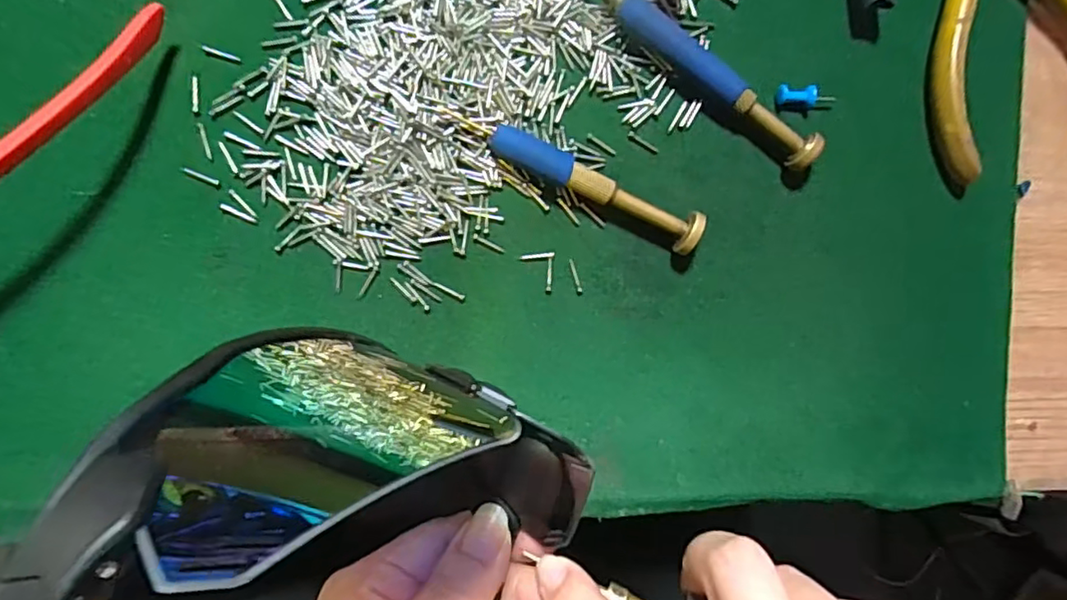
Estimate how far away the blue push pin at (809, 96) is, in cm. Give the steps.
Edge pixels: (775, 98), (836, 99)
Physical size across the line of sight ≈ 2.3 cm
Size in the image = sqrt((836 - 775)^2 + (99 - 98)^2) = 61 px
Focal length ≈ 620 px
Distance from the camera = focal length * physical size / size in the image = 620 * 2.3 / 61 = 23.4 cm
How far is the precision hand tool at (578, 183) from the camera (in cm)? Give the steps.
Edge pixels: (439, 111), (703, 233)
Physical size across the line of sight ≈ 10.1 cm
Size in the image = sqrt((703 - 439)^2 + (233 - 111)^2) = 291 px
Distance from the camera = focal length * physical size / size in the image = 620 * 10.1 / 291 = 21.5 cm
